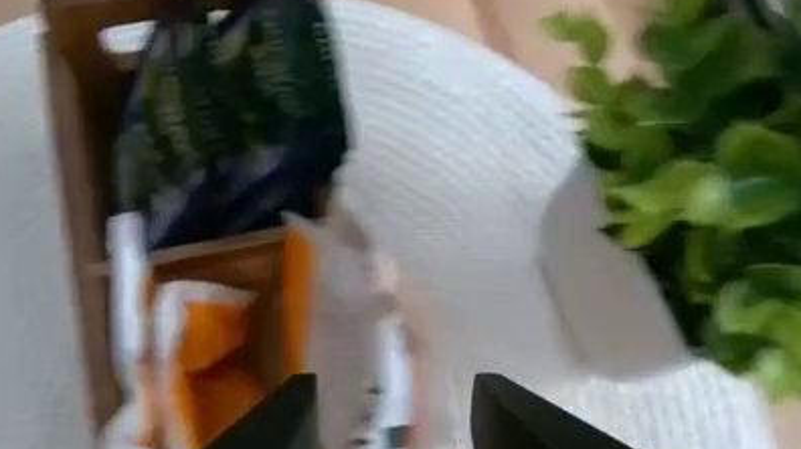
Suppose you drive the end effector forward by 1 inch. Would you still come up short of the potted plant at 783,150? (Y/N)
N
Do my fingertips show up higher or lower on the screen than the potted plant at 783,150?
Lower
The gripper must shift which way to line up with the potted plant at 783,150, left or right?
Right
